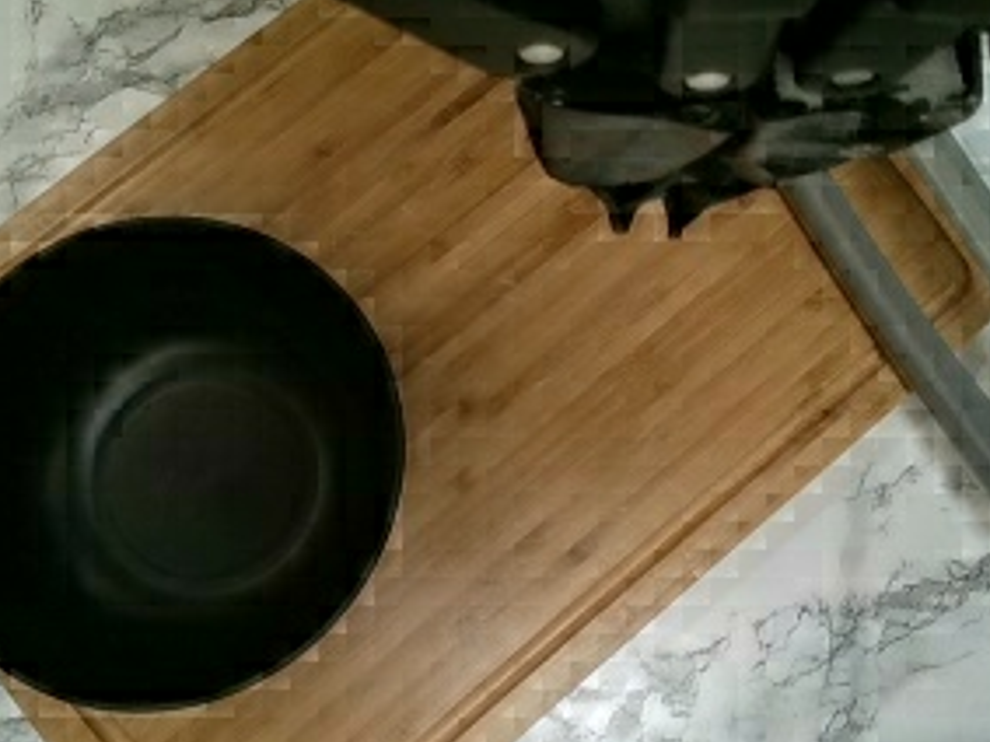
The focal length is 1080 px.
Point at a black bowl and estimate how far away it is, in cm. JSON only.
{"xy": [159, 442], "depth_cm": 43.2}
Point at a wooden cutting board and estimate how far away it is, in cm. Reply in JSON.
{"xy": [641, 372], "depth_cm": 43.3}
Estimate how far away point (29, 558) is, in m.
0.401
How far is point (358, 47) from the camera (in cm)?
46.9
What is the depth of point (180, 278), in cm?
41.4
